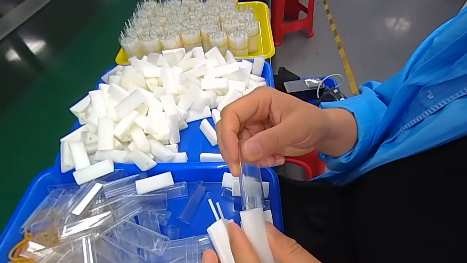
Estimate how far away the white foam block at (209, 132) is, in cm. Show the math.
Endpoints: (201, 121), (217, 144)
True size ≈ 4.5 cm
Apparent size = sqrt((217 - 201)^2 + (144 - 121)^2) = 28 px
Focal length ≈ 240 px
Distance = focal length * true size / apparent size = 240 * 4.5 / 28 = 38.6 cm
